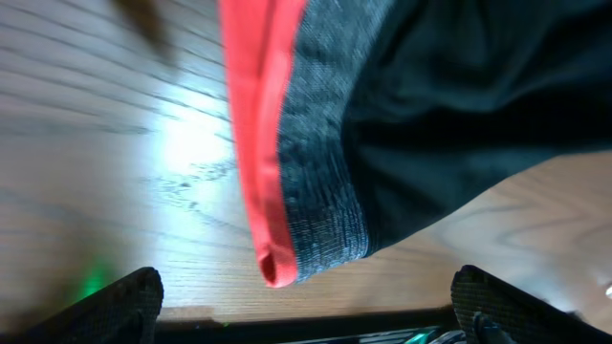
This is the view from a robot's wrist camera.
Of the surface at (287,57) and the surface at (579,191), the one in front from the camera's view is the surface at (287,57).
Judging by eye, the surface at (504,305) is 0.072 meters from the camera.
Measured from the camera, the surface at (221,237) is 0.191 meters away.
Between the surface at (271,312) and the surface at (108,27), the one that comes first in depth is the surface at (108,27).
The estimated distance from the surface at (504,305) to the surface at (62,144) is 0.159 meters.
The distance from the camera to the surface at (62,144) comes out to 0.123 meters.
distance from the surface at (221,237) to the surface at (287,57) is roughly 0.119 meters
